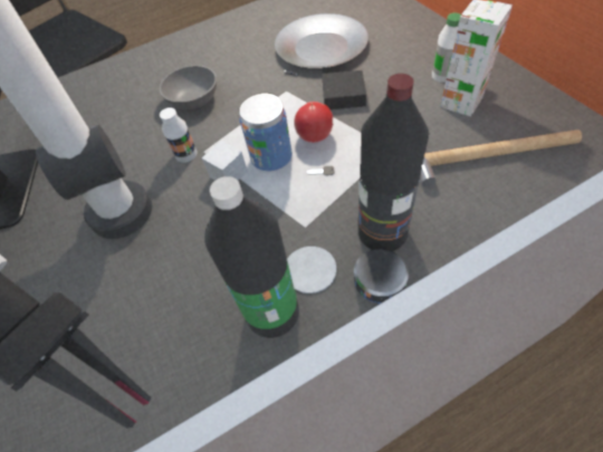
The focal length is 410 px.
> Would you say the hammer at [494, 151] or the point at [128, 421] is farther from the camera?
the hammer at [494, 151]
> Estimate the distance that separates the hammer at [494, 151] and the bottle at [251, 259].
22.4 inches
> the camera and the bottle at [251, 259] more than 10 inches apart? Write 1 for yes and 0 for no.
1
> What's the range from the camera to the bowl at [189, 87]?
40.1 inches
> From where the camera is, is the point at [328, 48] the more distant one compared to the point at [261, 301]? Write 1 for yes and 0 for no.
1
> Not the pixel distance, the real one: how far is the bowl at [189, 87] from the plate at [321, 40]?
14.2 inches
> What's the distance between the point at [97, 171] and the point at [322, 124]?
16.4 inches
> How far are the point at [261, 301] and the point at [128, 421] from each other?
7.9 inches
